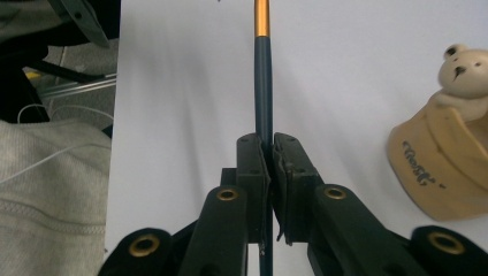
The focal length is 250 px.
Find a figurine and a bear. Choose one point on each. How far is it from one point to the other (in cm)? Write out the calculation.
Figurine: at (437, 143), depth ~ 14.9 cm
Bear: at (462, 94), depth ~ 13.3 cm
Offset in the image plane ~ 2.6 cm
Depth offset = 14.9 - 13.3 = 1.6 cm
Total distance = sqrt(offset in the image plane**2 + depth offset**2) = sqrt(2.6**2 + 1.6**2) = 3.1 cm
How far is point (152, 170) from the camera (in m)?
0.219
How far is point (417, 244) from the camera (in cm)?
5.3
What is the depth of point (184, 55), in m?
0.298
